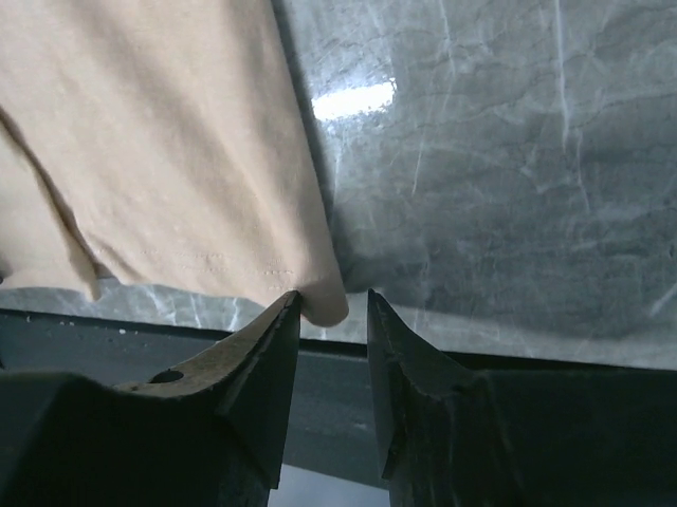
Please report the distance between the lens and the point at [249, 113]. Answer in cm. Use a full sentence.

The point at [249, 113] sits 11.7 cm from the camera.

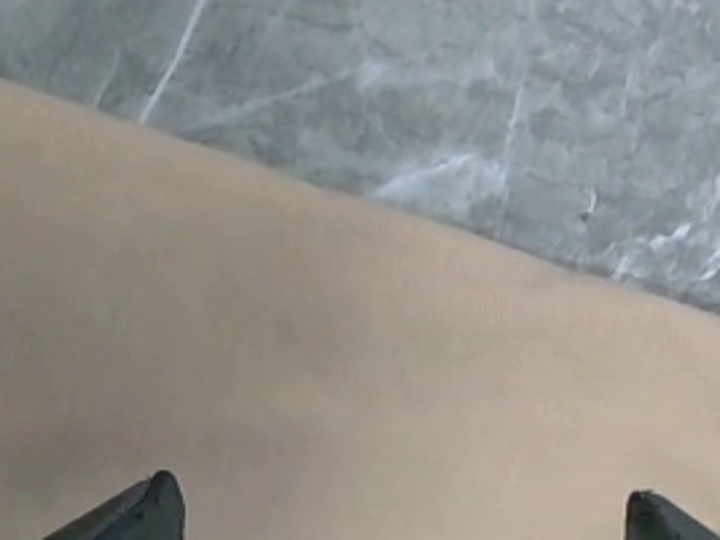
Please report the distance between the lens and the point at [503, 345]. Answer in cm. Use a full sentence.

The point at [503, 345] sits 27.8 cm from the camera.

